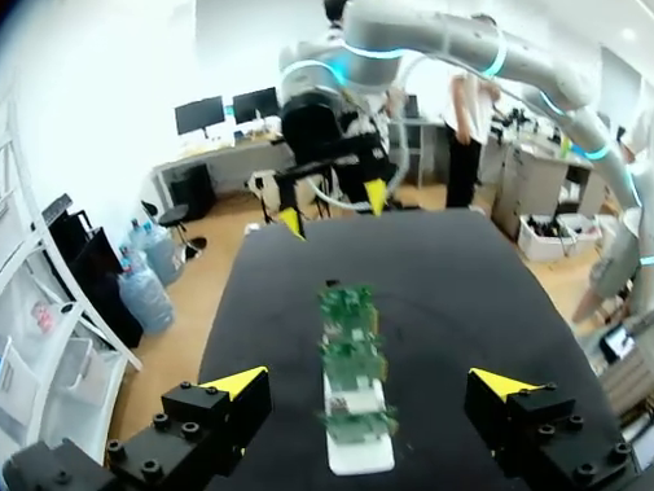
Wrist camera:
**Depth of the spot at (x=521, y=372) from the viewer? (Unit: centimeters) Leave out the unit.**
31.1

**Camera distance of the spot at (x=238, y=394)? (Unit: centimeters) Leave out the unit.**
7.8

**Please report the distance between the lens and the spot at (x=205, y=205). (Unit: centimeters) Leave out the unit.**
282.9

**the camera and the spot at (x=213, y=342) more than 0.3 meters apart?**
yep

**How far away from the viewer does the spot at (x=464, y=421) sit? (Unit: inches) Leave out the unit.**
10.9

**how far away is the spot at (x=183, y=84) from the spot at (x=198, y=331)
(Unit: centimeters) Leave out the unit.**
269.7

